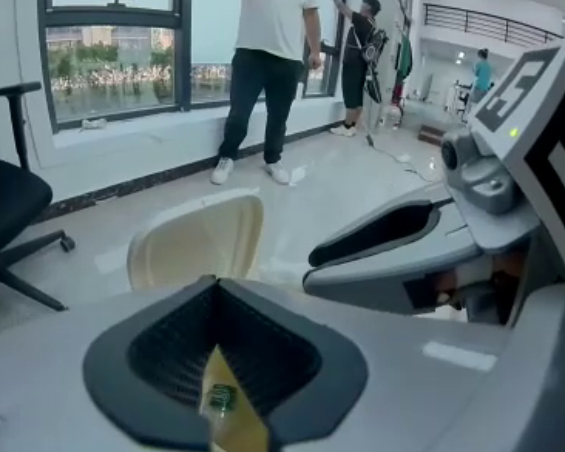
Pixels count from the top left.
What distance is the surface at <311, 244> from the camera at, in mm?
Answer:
1244 mm
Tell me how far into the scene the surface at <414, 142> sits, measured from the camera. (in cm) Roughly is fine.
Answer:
314 cm
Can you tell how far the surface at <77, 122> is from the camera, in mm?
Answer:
914 mm
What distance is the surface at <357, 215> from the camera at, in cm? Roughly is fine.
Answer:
152 cm
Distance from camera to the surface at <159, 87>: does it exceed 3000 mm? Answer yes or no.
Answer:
no
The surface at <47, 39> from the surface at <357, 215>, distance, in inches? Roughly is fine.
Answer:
84 in
